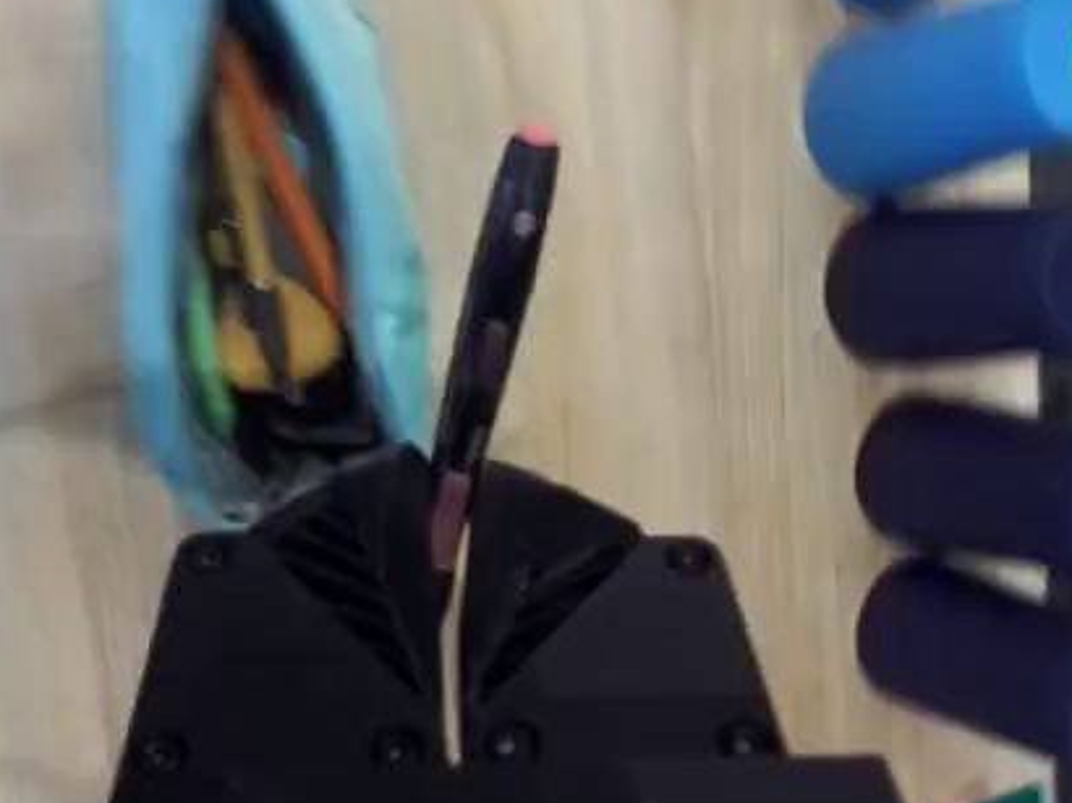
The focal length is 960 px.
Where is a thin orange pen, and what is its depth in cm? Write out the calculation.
Position in the image: (241, 85)
Edge pixels: (221, 37), (343, 315)
Apparent span = √((343 − 221)² + (315 − 37)²) = 304 px
Actual span ≈ 10.0 cm
Depth = focal length × actual span ÷ apparent span = 960 × 10.0 ÷ 304 = 31.6 cm
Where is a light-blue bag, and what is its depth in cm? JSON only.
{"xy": [160, 40], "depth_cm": 27.9}
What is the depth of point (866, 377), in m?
0.44
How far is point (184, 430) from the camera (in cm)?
27.4
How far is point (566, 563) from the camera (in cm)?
16.1
